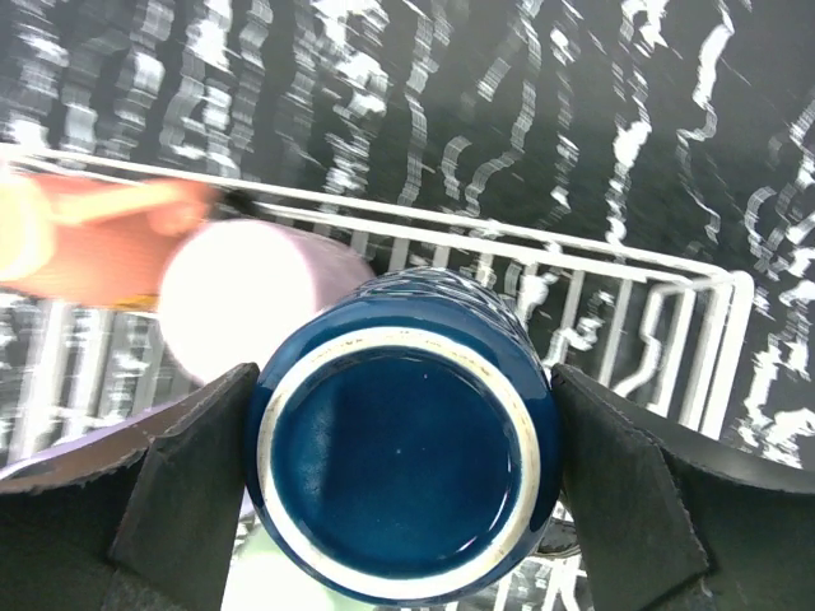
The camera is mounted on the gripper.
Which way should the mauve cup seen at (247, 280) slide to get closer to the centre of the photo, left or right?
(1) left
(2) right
2
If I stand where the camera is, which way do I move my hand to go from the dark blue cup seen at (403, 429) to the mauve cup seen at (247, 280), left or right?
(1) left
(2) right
1
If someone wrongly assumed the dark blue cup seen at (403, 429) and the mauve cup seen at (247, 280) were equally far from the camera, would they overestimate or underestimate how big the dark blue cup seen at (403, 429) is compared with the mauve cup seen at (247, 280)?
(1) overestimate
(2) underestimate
1
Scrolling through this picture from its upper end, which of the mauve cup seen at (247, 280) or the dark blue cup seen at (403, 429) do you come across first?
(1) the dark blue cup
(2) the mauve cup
2
